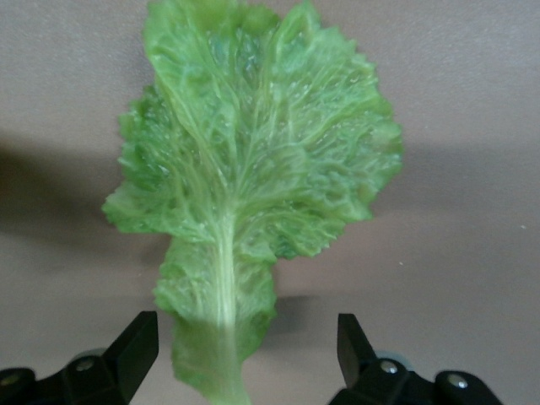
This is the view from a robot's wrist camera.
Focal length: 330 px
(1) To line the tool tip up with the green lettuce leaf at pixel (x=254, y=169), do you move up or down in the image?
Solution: up
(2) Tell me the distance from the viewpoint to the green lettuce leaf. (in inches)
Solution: 5.1
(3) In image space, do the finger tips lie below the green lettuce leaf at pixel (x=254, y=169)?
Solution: yes
